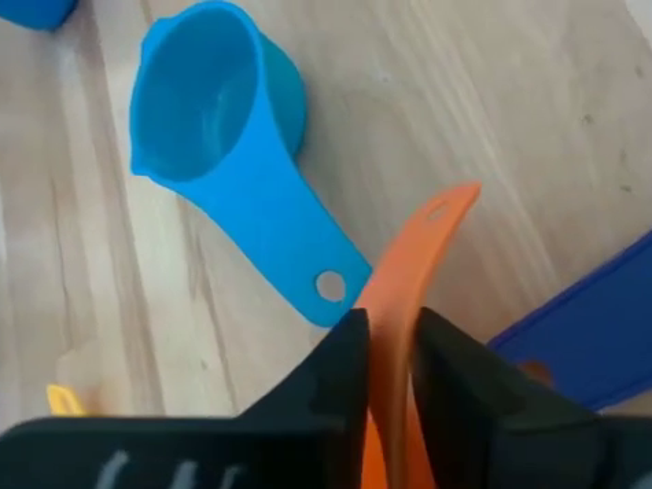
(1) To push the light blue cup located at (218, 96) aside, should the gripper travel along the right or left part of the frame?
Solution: Left.
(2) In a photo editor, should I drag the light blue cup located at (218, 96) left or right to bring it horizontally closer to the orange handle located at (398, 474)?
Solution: Right.
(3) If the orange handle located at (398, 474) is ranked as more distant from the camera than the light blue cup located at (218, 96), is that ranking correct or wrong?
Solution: Wrong.
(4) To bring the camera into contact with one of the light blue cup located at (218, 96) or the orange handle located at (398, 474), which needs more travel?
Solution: The light blue cup.
